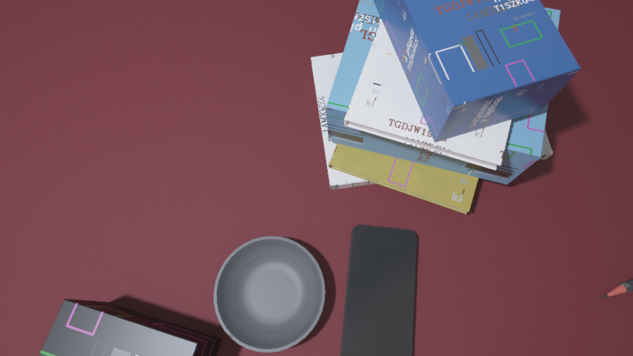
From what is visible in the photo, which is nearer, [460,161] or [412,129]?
[412,129]

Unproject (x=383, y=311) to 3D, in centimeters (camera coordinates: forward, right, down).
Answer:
(41.6, 6.7, 13.4)

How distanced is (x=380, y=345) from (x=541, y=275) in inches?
7.13

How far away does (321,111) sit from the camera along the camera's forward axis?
0.484 meters

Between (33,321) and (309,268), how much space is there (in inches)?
11.81

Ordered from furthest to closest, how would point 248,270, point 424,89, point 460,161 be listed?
point 248,270 > point 460,161 > point 424,89

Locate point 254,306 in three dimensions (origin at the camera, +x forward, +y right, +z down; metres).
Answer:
(0.428, -0.064, 0.133)

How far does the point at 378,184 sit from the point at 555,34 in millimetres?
213

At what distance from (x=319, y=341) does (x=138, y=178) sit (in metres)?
0.277

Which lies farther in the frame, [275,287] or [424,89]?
[275,287]

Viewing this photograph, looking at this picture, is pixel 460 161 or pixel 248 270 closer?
pixel 460 161

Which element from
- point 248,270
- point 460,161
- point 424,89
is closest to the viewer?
point 424,89

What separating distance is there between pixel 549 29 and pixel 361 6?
0.180 metres

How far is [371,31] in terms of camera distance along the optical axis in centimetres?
40.8

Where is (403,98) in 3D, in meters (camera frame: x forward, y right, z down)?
(0.369, 0.077, -0.071)

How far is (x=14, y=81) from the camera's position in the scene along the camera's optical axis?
540 millimetres

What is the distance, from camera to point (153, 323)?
0.384 m

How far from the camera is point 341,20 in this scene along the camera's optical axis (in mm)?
542

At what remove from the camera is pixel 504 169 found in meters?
0.401

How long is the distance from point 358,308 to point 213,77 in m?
0.330

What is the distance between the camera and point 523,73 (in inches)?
11.71

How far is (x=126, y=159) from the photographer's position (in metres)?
0.495

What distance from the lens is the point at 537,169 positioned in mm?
462
